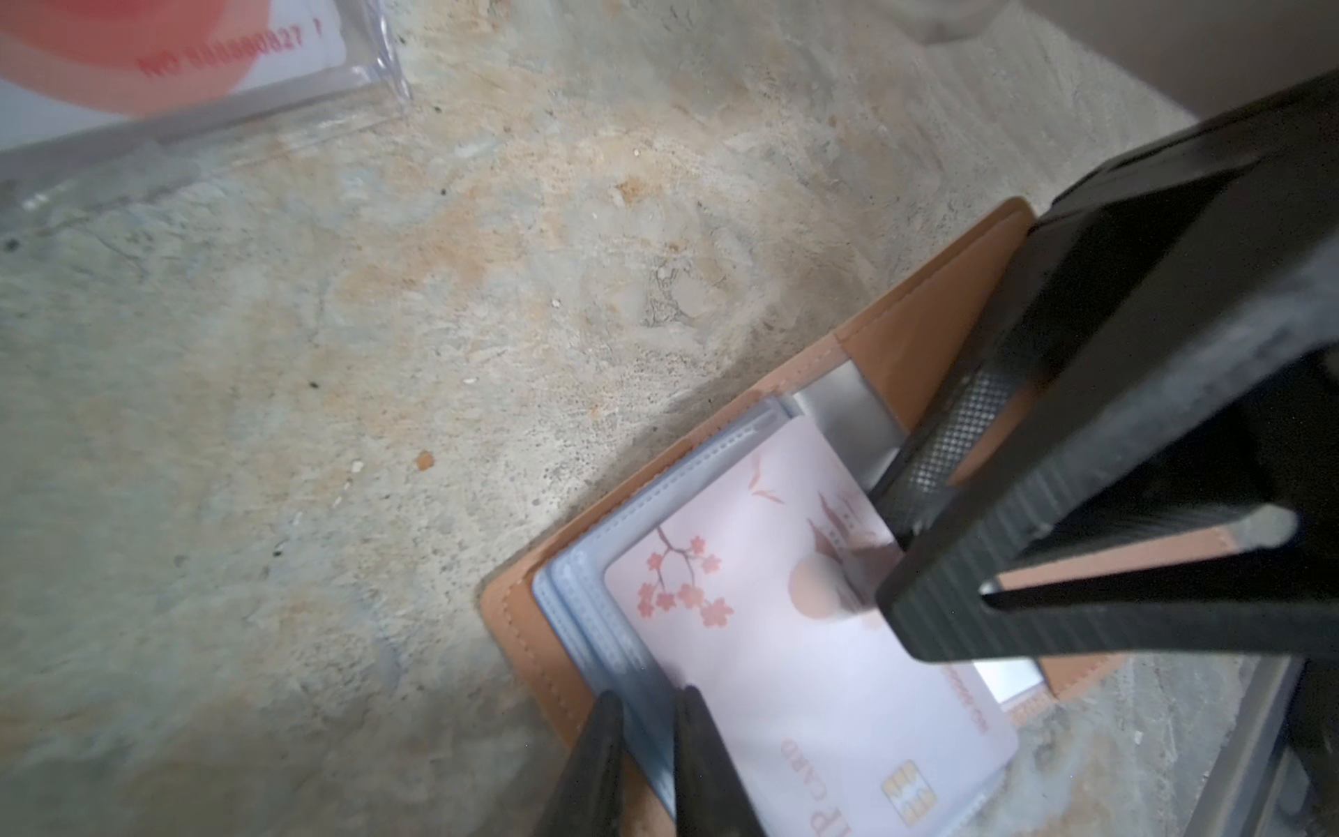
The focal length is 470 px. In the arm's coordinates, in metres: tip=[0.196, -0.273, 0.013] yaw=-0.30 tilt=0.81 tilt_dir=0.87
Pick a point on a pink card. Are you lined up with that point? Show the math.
Pink card: at (761, 653)
Going straight down, the gripper lands at: (649, 704)
Error right in the image ≈ 0.020 m
Error up in the image ≈ 0.009 m
Image right, in the arm's axes = (cos(yaw), sin(yaw)) = (cos(-0.30), sin(-0.30)) = (0.955, -0.296)
Image up, in the arm's axes = (-sin(yaw), cos(yaw)) = (0.296, 0.955)
Move = error right · image right + error up · image up = 0.020 · (0.955, -0.296) + 0.009 · (0.296, 0.955) = (0.022, 0.003) m
Goal = tip + move = (0.196, -0.273) + (0.022, 0.003) = (0.218, -0.270) m
Distance to move = √(0.022² + 0.003²) = 0.022 m
Lined up (within 0.02 m)? 0.022 ≥ 0.02, so no
